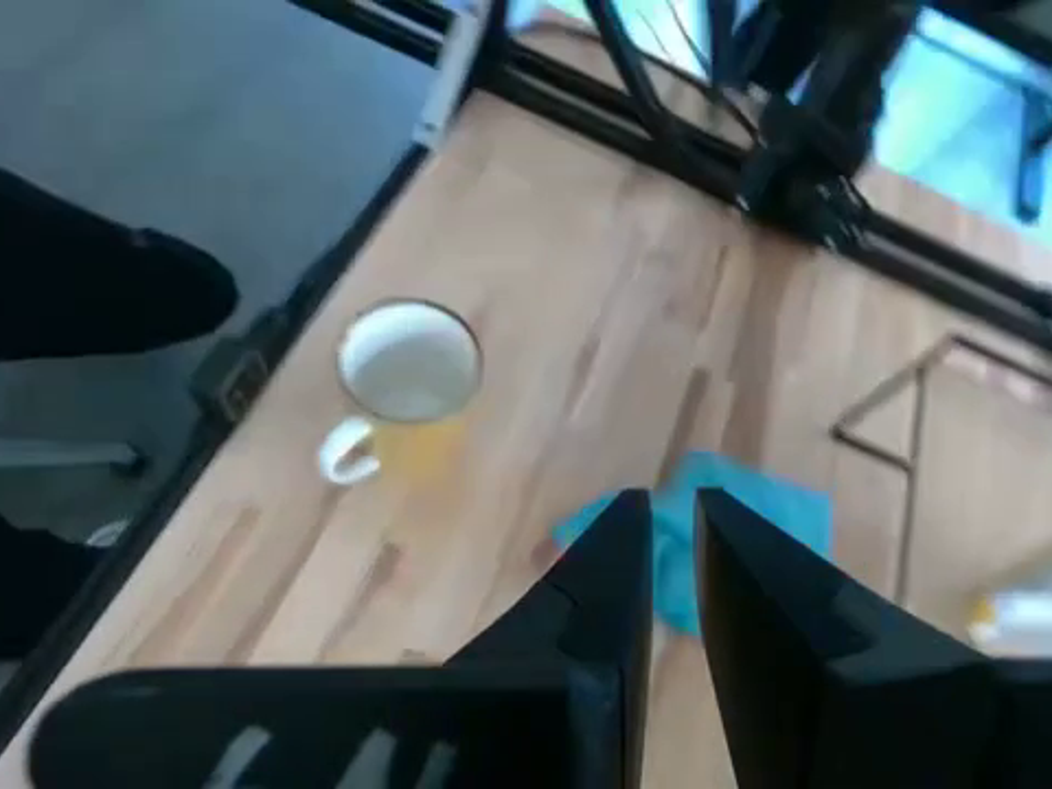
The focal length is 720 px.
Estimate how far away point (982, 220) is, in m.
0.900
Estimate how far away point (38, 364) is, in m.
1.322
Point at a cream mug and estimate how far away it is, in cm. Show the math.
Location: (408, 349)
Endpoints: (345, 334), (411, 422)
Size in pixels = sqrt((411 - 345)**2 + (422 - 334)**2) = 110 px
Actual size ~ 7.3 cm
Distance = focal length * actual size / size in pixels = 720 * 7.3 / 110 = 47.8 cm
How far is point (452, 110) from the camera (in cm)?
74.9
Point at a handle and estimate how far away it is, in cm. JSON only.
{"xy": [345, 472], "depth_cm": 48.8}
